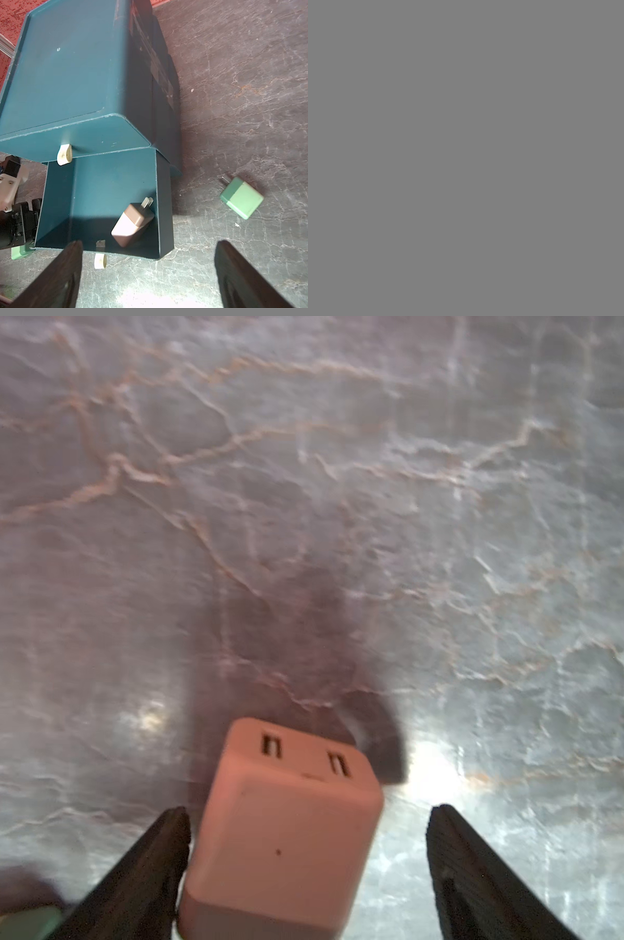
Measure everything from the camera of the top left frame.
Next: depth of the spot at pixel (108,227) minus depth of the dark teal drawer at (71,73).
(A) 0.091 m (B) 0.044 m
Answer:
A
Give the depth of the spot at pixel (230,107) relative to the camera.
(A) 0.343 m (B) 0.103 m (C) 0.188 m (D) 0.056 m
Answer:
A
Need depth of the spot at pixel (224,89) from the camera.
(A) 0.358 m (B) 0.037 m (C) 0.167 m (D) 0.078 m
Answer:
A
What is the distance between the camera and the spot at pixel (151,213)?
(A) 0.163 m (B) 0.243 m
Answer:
B
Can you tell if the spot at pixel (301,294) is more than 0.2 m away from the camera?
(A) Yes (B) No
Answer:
A
